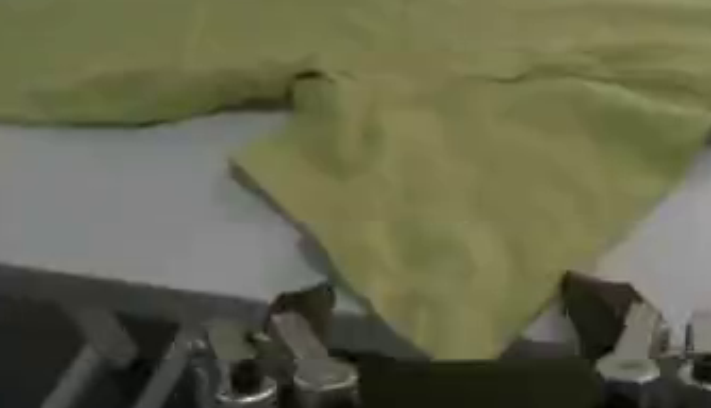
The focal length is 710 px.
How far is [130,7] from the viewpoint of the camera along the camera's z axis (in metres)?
0.448

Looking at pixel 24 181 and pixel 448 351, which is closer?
pixel 448 351

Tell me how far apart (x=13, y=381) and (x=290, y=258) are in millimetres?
1135

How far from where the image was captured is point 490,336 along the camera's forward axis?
0.719 ft

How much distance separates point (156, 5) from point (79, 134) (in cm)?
12.3

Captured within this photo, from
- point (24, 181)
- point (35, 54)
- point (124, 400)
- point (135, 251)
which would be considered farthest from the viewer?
point (124, 400)

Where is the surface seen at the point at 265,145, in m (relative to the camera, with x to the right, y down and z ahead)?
(-0.038, -0.025, 0.308)

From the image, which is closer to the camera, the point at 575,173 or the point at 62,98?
the point at 575,173

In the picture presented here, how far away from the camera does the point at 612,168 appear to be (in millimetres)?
255

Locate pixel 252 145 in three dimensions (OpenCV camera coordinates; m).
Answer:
(-0.044, -0.026, 0.310)

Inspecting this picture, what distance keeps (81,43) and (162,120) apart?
114 millimetres

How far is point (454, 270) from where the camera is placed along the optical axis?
0.781ft

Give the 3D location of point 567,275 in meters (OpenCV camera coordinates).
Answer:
(0.065, 0.022, 0.212)

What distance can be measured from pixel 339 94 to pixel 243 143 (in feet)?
0.158

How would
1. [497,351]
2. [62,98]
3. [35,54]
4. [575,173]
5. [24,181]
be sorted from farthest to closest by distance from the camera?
[35,54] → [62,98] → [24,181] → [575,173] → [497,351]

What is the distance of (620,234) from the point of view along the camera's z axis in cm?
23.4

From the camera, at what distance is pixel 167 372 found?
3.598 feet

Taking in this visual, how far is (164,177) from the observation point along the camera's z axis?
1.042 ft

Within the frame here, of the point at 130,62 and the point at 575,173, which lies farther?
the point at 130,62

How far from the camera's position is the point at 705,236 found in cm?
22.5

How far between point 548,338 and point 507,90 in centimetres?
12.2

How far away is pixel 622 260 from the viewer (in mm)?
228
